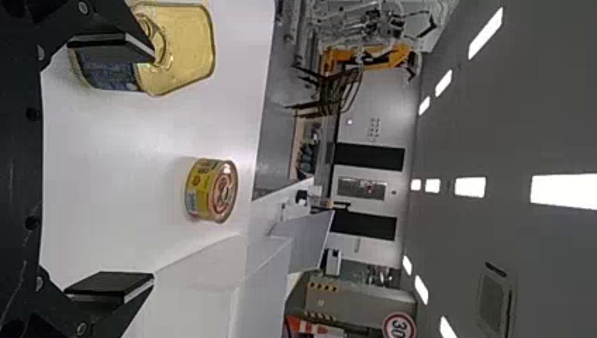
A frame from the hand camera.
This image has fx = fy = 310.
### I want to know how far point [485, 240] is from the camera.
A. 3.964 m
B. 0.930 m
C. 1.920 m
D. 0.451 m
A

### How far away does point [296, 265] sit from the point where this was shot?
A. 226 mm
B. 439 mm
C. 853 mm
C

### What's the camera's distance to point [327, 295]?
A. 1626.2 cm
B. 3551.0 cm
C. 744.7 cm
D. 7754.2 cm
C

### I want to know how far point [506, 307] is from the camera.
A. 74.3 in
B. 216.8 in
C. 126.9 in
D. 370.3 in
C

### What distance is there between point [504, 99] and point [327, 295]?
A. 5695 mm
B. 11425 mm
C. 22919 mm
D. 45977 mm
A

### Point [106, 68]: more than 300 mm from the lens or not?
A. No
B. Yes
A

